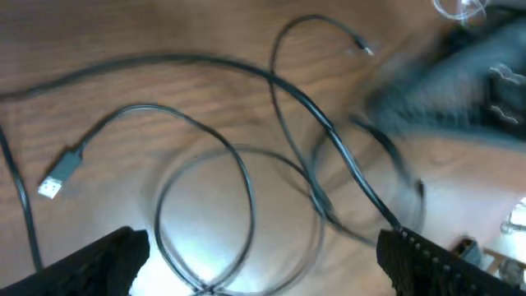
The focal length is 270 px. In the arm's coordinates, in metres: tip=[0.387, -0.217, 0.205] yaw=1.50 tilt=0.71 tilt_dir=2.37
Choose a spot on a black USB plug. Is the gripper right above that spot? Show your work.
Black USB plug: at (70, 160)
Spot straight below the gripper: (166, 191)
Offset right in the image ≈ -0.084 m
Offset up in the image ≈ 0.030 m
Image right, in the arm's axes = (cos(yaw), sin(yaw)) = (cos(1.50), sin(1.50)) = (0.071, 0.997)
Image up, in the arm's axes = (-sin(yaw), cos(yaw)) = (-0.997, 0.071)
Move = offset right × image right + offset up × image up = -0.084 × (0.071, 0.997) + 0.030 × (-0.997, 0.071) = (-0.036, -0.082) m
Goal = tip + move = (0.387, -0.217) + (-0.036, -0.082) = (0.351, -0.299) m
Distance to move = √((-0.036)² + (-0.082)²) = 0.090 m
Lined up (within 0.02 m)? 0.090 ≥ 0.02, so no
